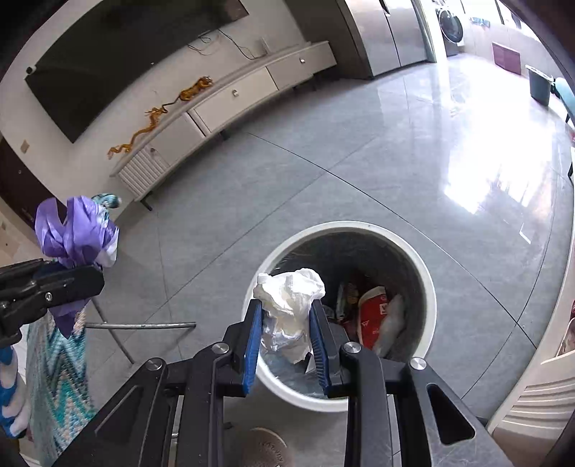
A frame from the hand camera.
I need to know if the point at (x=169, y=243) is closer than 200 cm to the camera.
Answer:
Yes
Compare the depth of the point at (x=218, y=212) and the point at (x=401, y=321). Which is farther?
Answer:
point at (x=218, y=212)
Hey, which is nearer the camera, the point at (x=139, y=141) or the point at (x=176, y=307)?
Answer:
point at (x=176, y=307)
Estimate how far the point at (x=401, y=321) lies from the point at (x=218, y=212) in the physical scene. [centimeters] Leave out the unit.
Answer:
82.9
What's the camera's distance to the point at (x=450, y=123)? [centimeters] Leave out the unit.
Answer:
67.7
